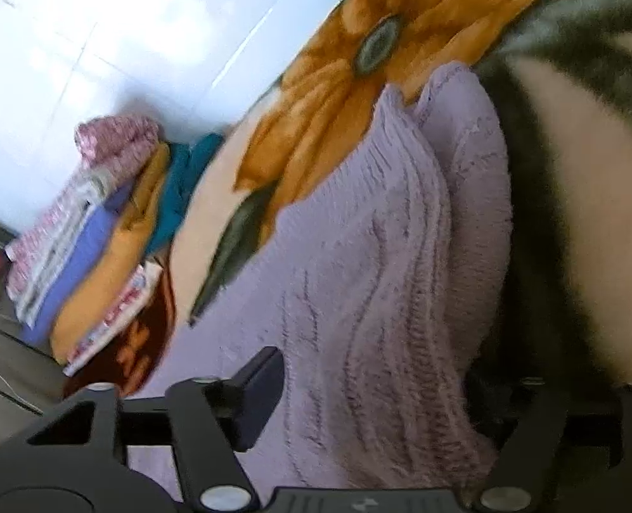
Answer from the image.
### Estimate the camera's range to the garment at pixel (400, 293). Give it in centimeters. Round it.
Around 13 cm.

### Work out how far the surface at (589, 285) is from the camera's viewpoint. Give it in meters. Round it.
Close to 0.12 m.

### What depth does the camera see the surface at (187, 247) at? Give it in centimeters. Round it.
Somewhere near 68 cm.

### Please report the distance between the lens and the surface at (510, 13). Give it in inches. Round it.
About 10 in from the camera.

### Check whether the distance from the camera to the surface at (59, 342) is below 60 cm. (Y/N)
N.

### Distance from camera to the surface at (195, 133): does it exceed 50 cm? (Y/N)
Y.

